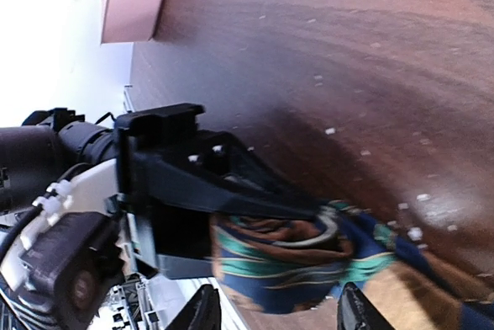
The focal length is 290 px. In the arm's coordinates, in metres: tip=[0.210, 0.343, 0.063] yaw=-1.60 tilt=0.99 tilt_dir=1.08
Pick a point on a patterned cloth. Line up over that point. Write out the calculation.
Patterned cloth: at (277, 266)
Spot straight below the gripper: (334, 273)
Offset right in the image ~ -0.009 m
Offset up in the image ~ 0.007 m
Image right, in the arm's axes = (cos(yaw), sin(yaw)) = (cos(-1.60), sin(-1.60)) = (-0.029, -1.000)
Image up, in the arm's axes = (-sin(yaw), cos(yaw)) = (1.000, -0.029)
Move = offset right * image right + offset up * image up = -0.009 * (-0.029, -1.000) + 0.007 * (1.000, -0.029) = (0.007, 0.009) m
Target = tip + move = (0.210, 0.343) + (0.007, 0.009) = (0.217, 0.352) m
Length of the move = sqrt(0.007**2 + 0.009**2) = 0.011 m
Lined up before the move (within 0.02 m)? 0.011 < 0.02, so yes
